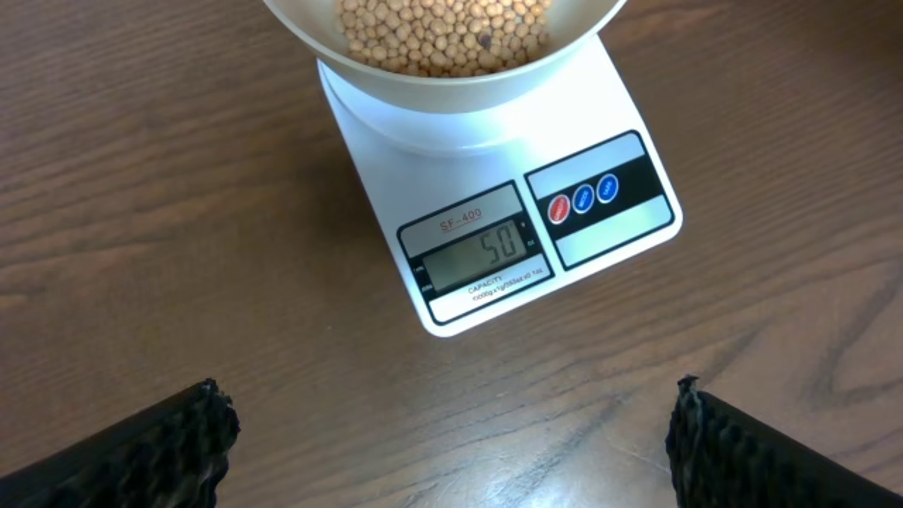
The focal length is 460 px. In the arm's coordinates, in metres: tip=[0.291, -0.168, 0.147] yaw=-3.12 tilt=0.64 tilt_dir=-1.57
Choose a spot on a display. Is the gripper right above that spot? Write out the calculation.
Display: pixel (494, 247)
Where the gripper would land: (448, 370)
Error right in the image ≈ 0.023 m
Error up in the image ≈ 0.065 m
Image right, in the arm's axes = (cos(yaw), sin(yaw)) = (cos(-3.12), sin(-3.12)) = (-1.000, -0.022)
Image up, in the arm's axes = (-sin(yaw), cos(yaw)) = (0.022, -1.000)
Move = error right × image right + error up × image up = 0.023 × (-1.000, -0.022) + 0.065 × (0.022, -1.000) = (-0.022, -0.066) m
Goal = tip + move = (0.291, -0.168) + (-0.022, -0.066) = (0.269, -0.234) m
Length of the move = √((-0.022)² + (-0.066)²) = 0.070 m
Lined up (within 0.02 m)? 0.070 ≥ 0.02, so no
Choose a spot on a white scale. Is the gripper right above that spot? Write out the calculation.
White scale: pixel (522, 192)
Where the gripper would land: (448, 370)
Error right in the image ≈ 0.038 m
Error up in the image ≈ 0.093 m
Image right, in the arm's axes = (cos(yaw), sin(yaw)) = (cos(-3.12), sin(-3.12)) = (-1.000, -0.022)
Image up, in the arm's axes = (-sin(yaw), cos(yaw)) = (0.022, -1.000)
Move = error right × image right + error up × image up = 0.038 × (-1.000, -0.022) + 0.093 × (0.022, -1.000) = (-0.036, -0.094) m
Goal = tip + move = (0.291, -0.168) + (-0.036, -0.094) = (0.255, -0.262) m
Length of the move = √((-0.036)² + (-0.094)²) = 0.101 m
Lined up (within 0.02 m)? 0.101 ≥ 0.02, so no
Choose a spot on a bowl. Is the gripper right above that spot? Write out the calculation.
Bowl: pixel (459, 99)
Where the gripper would land: (448, 370)
Error right in the image ≈ 0.002 m
Error up in the image ≈ 0.110 m
Image right, in the arm's axes = (cos(yaw), sin(yaw)) = (cos(-3.12), sin(-3.12)) = (-1.000, -0.022)
Image up, in the arm's axes = (-sin(yaw), cos(yaw)) = (0.022, -1.000)
Move = error right × image right + error up × image up = 0.002 × (-1.000, -0.022) + 0.110 × (0.022, -1.000) = (0.000, -0.110) m
Goal = tip + move = (0.291, -0.168) + (0.000, -0.110) = (0.291, -0.278) m
Length of the move = √(0.000² + (-0.110)²) = 0.110 m
Lined up (within 0.02 m)? 0.110 ≥ 0.02, so no
